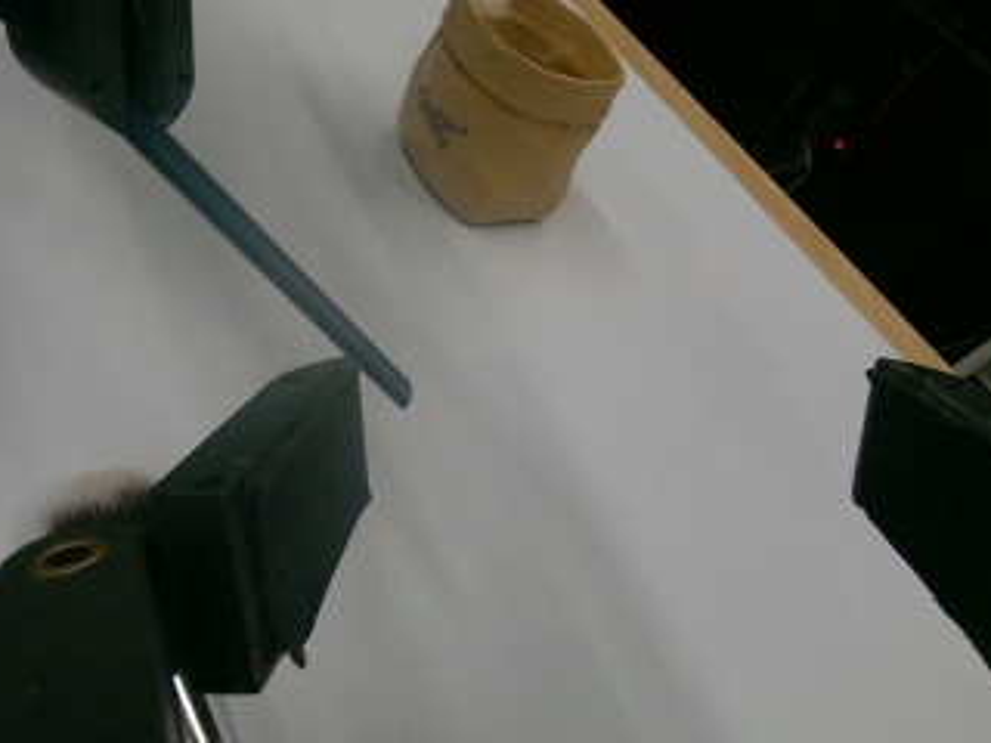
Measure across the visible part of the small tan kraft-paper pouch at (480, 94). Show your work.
Physical span ≈ 7.6 cm
Endpoints: (420, 62), (584, 149)
Span in pixels = √((584 − 420)² + (149 − 62)²) = 186 px
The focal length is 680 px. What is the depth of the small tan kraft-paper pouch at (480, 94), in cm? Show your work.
Depth = focal length × physical span ÷ span in pixels = 680 × 7.6 ÷ 186 = 27.8 cm
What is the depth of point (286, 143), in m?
0.276
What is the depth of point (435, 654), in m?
0.175
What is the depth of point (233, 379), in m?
0.198
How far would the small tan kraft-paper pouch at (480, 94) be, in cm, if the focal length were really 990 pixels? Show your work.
Depth = focal length × physical span ÷ span in pixels = 990 × 7.6 ÷ 186 = 40.5 cm
